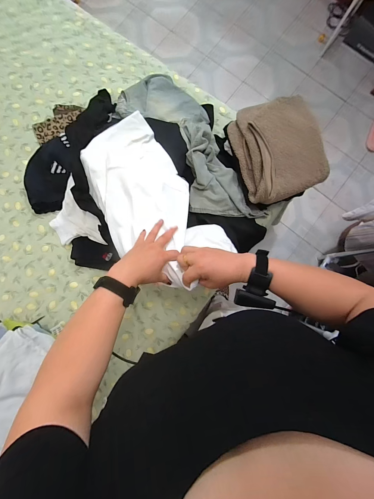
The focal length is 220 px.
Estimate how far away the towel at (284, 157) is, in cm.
66.9
